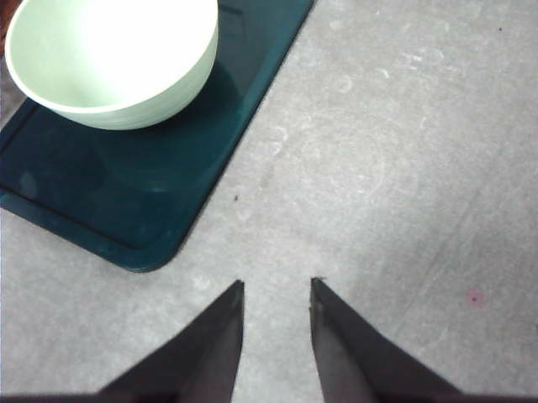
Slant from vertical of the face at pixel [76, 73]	34 deg
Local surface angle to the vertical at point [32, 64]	16 deg
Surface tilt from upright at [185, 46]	45 deg
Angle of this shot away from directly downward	21 deg
